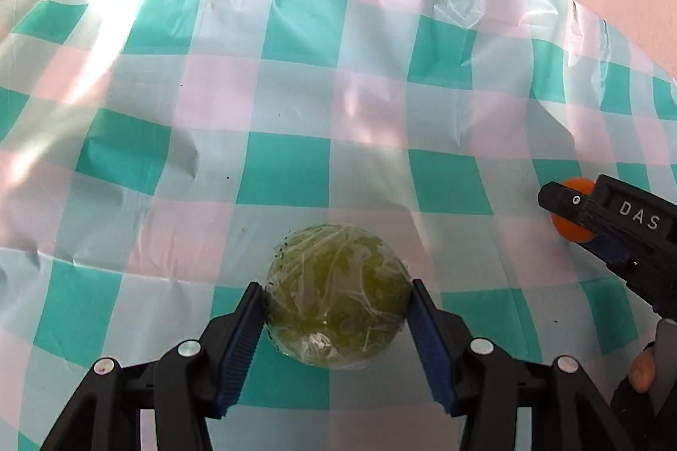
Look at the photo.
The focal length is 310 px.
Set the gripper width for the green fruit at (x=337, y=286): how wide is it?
5.0 centimeters
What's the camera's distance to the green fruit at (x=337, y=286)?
9.6 centimeters
